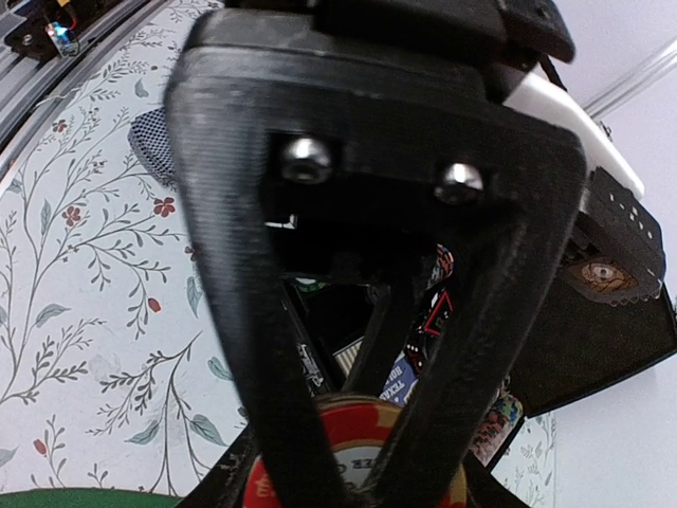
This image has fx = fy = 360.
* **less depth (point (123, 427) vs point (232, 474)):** point (232, 474)
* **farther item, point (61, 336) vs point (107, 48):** point (107, 48)
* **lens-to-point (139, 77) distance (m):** 0.30
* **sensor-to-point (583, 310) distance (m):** 0.32
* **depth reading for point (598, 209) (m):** 0.08
